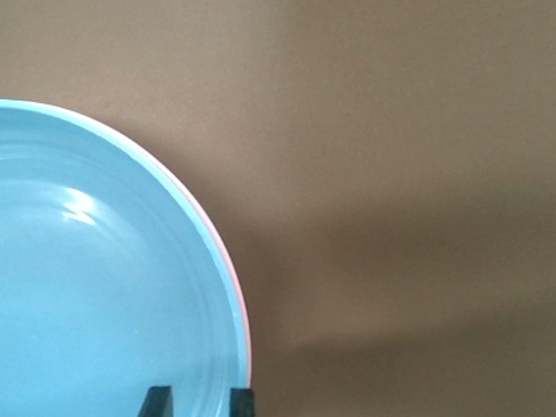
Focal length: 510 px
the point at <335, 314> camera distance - 231 millimeters
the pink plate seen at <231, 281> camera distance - 195 millimeters
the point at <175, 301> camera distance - 219 millimeters
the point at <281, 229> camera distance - 229 millimeters
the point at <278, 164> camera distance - 228 millimeters
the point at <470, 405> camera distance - 230 millimeters
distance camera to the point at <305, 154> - 227 millimeters
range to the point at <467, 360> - 229 millimeters
